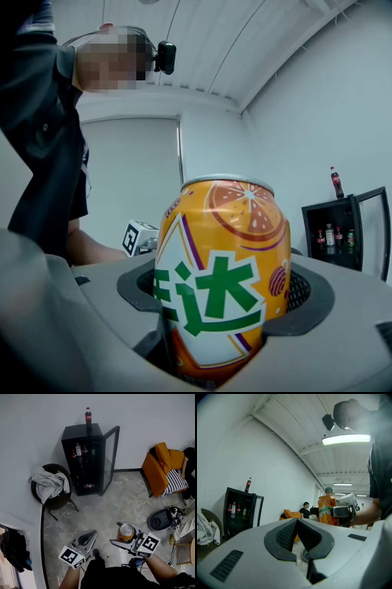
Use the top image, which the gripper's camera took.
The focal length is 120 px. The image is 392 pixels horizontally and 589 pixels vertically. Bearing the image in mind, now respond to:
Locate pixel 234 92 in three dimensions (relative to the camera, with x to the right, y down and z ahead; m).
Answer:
(0.520, -1.623, 1.365)

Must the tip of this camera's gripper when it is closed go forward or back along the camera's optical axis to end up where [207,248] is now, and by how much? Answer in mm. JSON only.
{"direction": "back", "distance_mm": 50}

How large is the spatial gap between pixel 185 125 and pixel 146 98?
2.140ft

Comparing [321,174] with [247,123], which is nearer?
[321,174]

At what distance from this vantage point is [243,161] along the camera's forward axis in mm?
1375

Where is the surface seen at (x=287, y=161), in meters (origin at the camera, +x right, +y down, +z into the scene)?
(1.017, -0.401, 1.023)

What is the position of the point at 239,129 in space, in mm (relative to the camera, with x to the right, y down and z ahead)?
(626, -1027, 1522)

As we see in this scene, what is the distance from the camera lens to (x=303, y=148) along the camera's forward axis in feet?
2.69

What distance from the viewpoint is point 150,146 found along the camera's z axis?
1331 millimetres

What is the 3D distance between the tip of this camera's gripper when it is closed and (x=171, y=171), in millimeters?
1288

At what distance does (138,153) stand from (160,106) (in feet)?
2.32

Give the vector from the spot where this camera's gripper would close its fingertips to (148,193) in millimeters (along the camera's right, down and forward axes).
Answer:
(-523, -79, 1113)

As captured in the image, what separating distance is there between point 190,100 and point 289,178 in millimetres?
1625

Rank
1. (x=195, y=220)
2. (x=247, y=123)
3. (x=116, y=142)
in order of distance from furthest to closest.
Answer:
(x=247, y=123)
(x=116, y=142)
(x=195, y=220)

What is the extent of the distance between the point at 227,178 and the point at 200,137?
142.0 cm

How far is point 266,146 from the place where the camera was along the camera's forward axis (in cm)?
127.6

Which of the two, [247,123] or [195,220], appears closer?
[195,220]

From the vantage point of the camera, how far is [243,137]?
4.917ft

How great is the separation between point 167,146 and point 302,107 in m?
1.63

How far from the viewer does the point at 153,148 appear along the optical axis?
1.33 meters

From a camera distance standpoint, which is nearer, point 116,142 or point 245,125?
point 116,142

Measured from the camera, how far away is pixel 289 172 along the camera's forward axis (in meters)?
1.01

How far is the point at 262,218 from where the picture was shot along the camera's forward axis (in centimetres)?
6.0

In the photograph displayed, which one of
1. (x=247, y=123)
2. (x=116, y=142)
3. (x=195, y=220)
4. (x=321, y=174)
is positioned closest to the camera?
(x=195, y=220)

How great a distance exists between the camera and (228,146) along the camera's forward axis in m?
1.38

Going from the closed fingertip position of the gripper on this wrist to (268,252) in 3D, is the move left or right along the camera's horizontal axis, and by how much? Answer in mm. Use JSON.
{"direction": "right", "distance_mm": 27}

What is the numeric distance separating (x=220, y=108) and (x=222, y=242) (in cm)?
202.4
